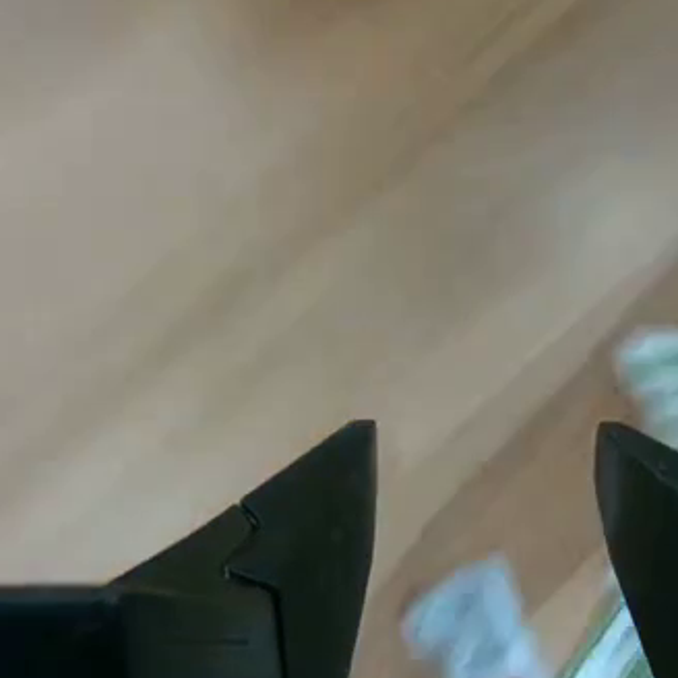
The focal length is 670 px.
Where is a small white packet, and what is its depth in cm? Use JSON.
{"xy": [466, 629], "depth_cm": 19.1}
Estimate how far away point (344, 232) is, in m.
0.18
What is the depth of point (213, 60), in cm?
17.9
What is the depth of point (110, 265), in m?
0.18
